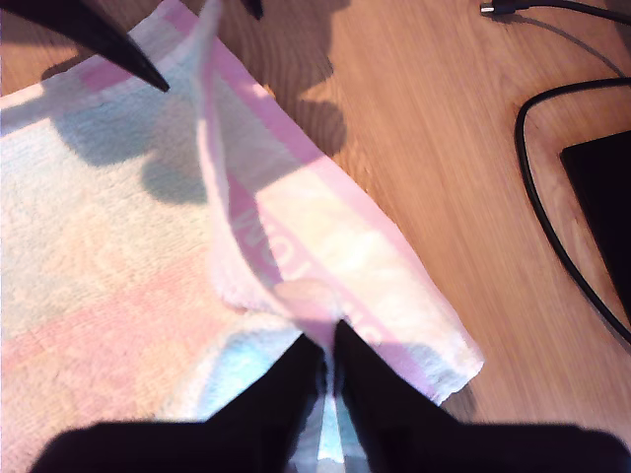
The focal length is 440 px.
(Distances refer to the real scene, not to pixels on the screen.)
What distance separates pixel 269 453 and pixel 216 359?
13.0cm

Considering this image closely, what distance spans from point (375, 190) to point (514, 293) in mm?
89

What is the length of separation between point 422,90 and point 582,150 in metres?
0.098

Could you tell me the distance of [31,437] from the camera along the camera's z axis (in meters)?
0.165

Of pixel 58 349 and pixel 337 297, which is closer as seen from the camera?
pixel 58 349

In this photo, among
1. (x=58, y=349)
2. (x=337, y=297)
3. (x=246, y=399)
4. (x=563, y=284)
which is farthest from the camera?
(x=563, y=284)

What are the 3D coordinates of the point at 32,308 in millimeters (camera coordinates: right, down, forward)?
(-111, 27, 172)

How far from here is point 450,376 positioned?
197 mm

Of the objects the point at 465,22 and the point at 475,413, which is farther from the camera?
the point at 465,22

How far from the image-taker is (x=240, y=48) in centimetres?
22.3

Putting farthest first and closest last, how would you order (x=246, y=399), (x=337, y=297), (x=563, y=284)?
(x=563, y=284) → (x=337, y=297) → (x=246, y=399)

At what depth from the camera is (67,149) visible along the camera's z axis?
0.608ft

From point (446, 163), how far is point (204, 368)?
0.516ft

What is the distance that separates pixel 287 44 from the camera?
230 millimetres

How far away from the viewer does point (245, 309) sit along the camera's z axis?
0.195 m

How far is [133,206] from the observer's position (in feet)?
0.619

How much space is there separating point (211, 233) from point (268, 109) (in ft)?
0.220

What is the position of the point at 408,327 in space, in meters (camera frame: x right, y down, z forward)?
(0.038, 0.039, 0.198)

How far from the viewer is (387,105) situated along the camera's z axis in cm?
23.7

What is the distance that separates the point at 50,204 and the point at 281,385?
0.142 metres

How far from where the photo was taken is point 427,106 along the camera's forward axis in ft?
0.796

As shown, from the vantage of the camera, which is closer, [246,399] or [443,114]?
[246,399]

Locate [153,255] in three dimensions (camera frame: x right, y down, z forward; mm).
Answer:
(-71, 7, 187)
